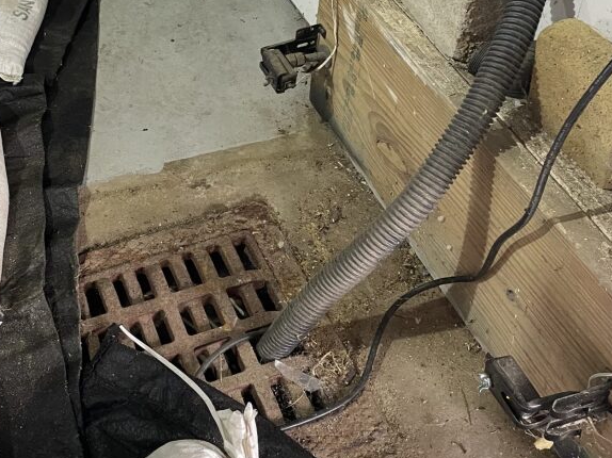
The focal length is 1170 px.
- Find the distance between the metal latch at pixel [545, 405] and the camera.
- 1.24 m
